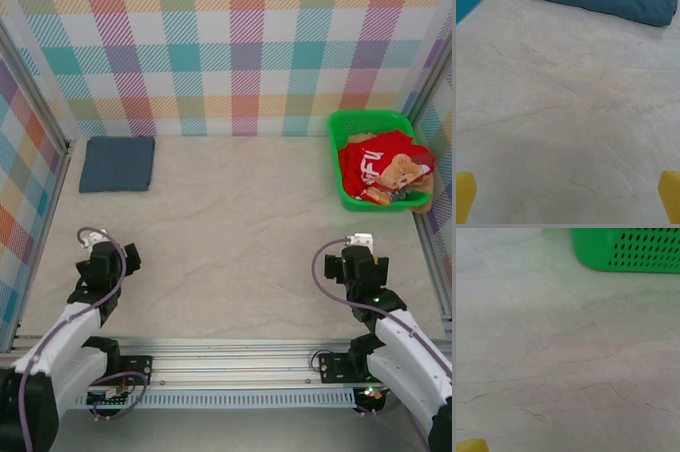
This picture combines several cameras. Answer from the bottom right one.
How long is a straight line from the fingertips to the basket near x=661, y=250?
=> The gap is 0.217 meters.
